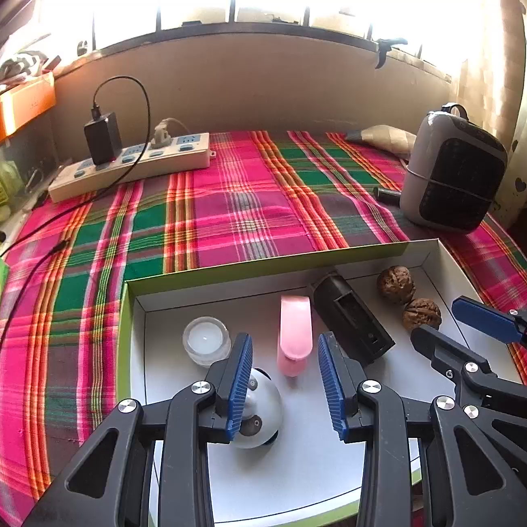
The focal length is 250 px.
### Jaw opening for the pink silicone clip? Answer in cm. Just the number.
1.8

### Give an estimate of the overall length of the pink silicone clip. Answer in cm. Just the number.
4.8

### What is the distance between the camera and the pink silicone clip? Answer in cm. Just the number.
13.1

